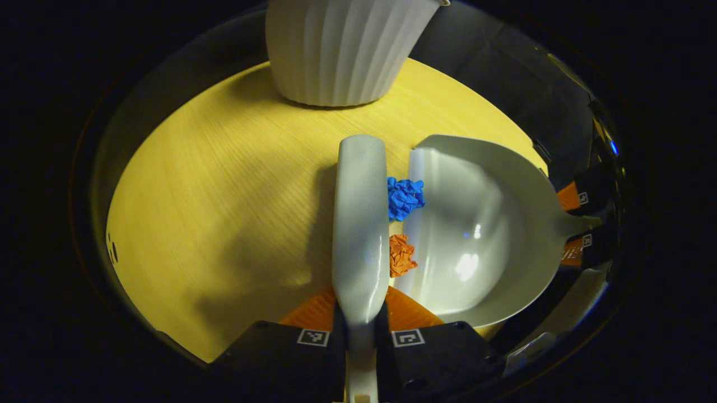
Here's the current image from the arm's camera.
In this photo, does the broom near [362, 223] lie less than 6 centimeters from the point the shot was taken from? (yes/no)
no

